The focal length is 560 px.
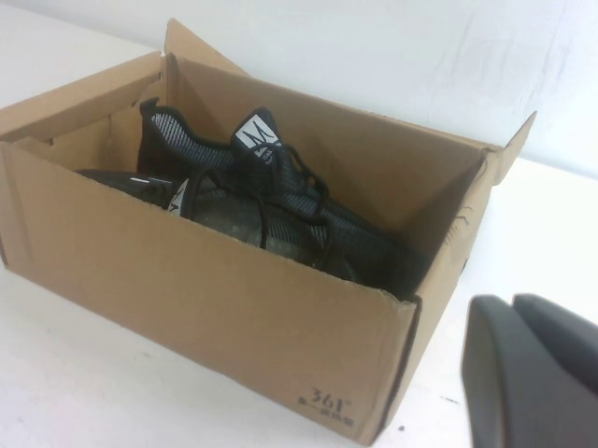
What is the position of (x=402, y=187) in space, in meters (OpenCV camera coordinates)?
(0.096, -0.038, 0.488)

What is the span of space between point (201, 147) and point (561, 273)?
34.6cm

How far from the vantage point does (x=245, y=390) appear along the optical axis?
378mm

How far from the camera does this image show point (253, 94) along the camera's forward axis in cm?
51.4

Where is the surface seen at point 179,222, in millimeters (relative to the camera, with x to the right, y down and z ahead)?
(-64, -4, 322)

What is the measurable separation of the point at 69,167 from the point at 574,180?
559mm

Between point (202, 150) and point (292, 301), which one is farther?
point (202, 150)

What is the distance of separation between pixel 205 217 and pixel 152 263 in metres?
0.047

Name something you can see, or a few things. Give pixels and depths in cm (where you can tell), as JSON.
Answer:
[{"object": "shoe", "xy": [281, 200]}, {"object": "box", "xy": [216, 309], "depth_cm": 34.8}]

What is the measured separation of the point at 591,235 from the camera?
0.579 meters

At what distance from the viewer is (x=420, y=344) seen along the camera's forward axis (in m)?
0.344

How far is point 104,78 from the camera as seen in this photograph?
1.583 feet

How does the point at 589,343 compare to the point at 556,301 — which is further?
the point at 556,301

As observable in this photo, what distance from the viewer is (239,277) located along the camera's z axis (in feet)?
1.056

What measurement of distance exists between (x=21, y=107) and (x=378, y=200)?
0.298 m

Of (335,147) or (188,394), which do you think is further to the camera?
(335,147)

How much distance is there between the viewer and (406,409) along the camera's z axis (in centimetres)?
37.8

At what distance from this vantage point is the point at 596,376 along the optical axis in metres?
0.084
